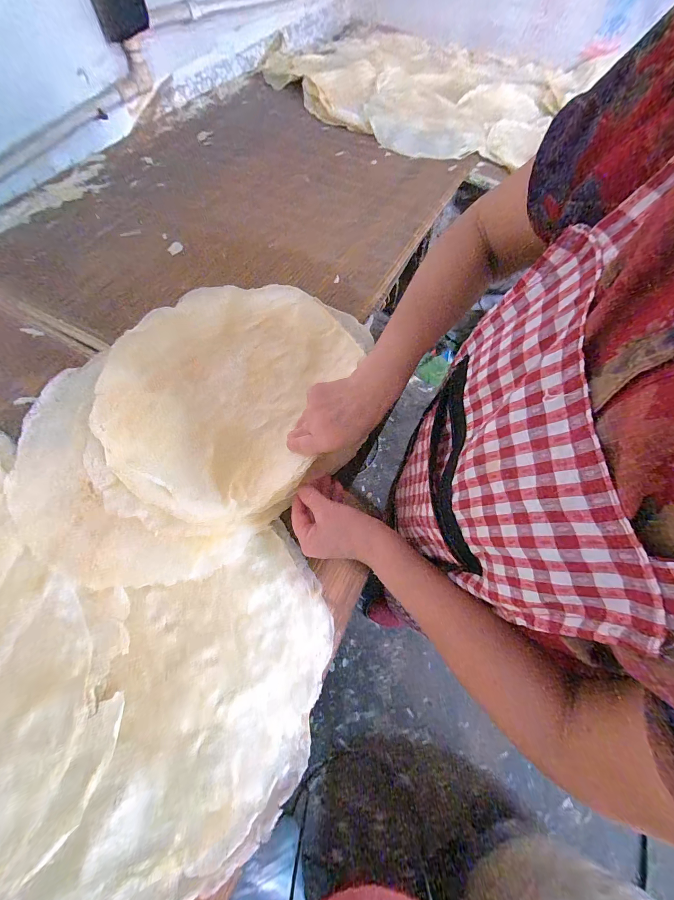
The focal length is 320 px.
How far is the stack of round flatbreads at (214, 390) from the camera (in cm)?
43.2
